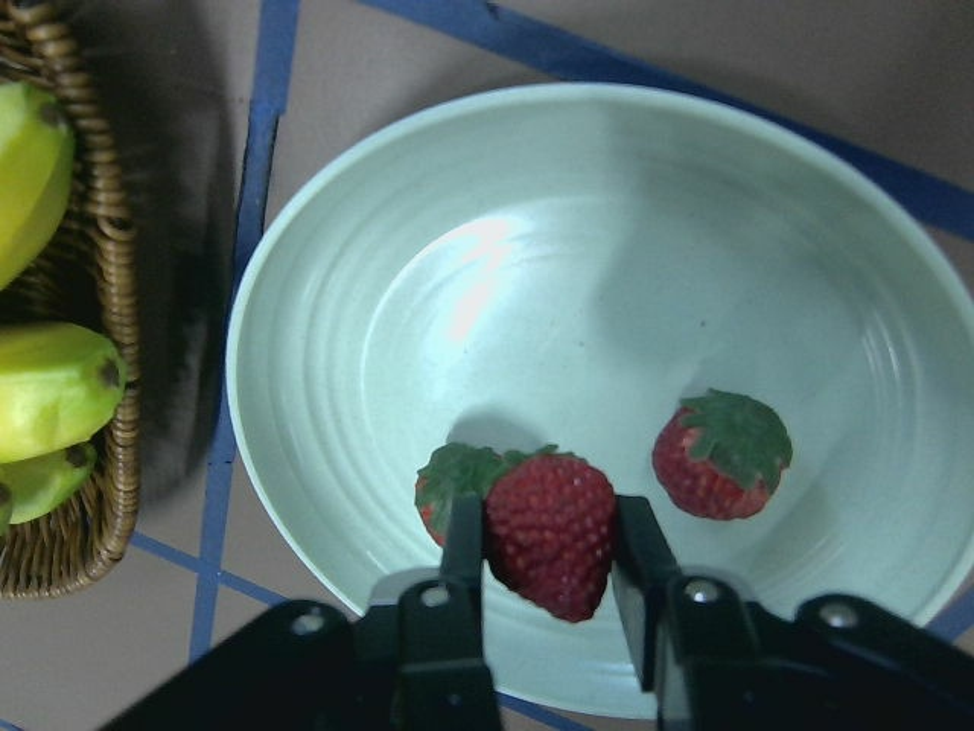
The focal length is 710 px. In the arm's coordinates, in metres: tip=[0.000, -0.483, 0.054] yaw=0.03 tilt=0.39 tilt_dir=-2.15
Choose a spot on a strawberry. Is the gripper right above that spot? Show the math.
Strawberry: at (722, 453)
Where the gripper would land: (550, 536)
Gap right in the image ≈ 0.035 m
Gap up in the image ≈ 0.011 m
Image right, in the arm's axes = (cos(yaw), sin(yaw)) = (cos(0.03), sin(0.03)) = (1.000, 0.030)
Image up, in the arm's axes = (-sin(yaw), cos(yaw)) = (-0.030, 1.000)
Move = gap right × image right + gap up × image up = 0.035 × (1.000, 0.030) + 0.011 × (-0.030, 1.000) = (0.035, 0.012) m
Goal = tip + move = (0.000, -0.483) + (0.035, 0.012) = (0.035, -0.471) m
Distance to move = √(0.035² + 0.012²) = 0.037 m
Lined up (within 0.02 m)? 0.037 ≥ 0.02, so no
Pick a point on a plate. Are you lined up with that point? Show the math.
Plate: at (533, 265)
Where the gripper would land: (550, 536)
Gap right in the image ≈ -0.014 m
Gap up in the image ≈ 0.044 m
Image right, in the arm's axes = (cos(yaw), sin(yaw)) = (cos(0.03), sin(0.03)) = (1.000, 0.030)
Image up, in the arm's axes = (-sin(yaw), cos(yaw)) = (-0.030, 1.000)
Move = gap right × image right + gap up × image up = -0.014 × (1.000, 0.030) + 0.044 × (-0.030, 1.000) = (-0.015, 0.044) m
Goal = tip + move = (0.000, -0.483) + (-0.015, 0.044) = (-0.015, -0.439) m
Distance to move = √((-0.015)² + 0.044²) = 0.046 m
Lined up (within 0.02 m)? 0.046 ≥ 0.02, so no
